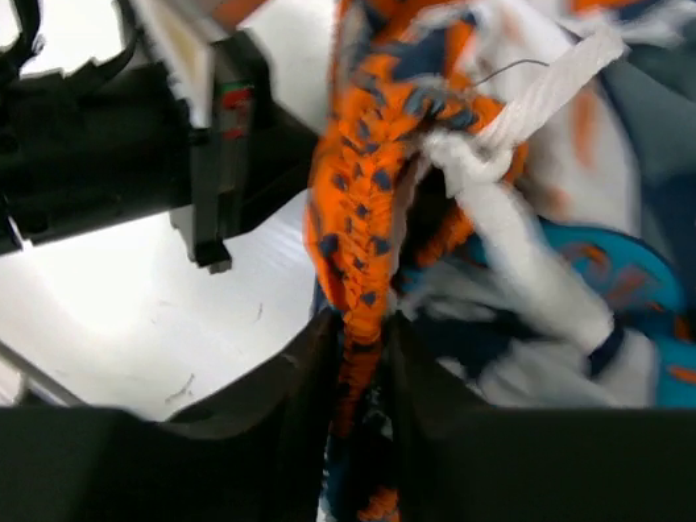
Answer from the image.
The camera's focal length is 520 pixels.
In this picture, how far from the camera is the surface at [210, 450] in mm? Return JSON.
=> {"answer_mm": 46}
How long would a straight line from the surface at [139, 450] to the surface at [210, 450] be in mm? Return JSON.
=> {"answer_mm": 11}
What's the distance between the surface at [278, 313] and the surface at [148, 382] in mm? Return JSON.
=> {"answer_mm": 139}
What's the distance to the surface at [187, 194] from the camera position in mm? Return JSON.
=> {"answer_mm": 207}
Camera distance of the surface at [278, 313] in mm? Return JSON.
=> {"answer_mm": 341}
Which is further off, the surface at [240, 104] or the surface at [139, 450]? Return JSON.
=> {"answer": "surface at [240, 104]"}
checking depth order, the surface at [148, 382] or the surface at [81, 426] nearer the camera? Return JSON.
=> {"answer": "surface at [81, 426]"}
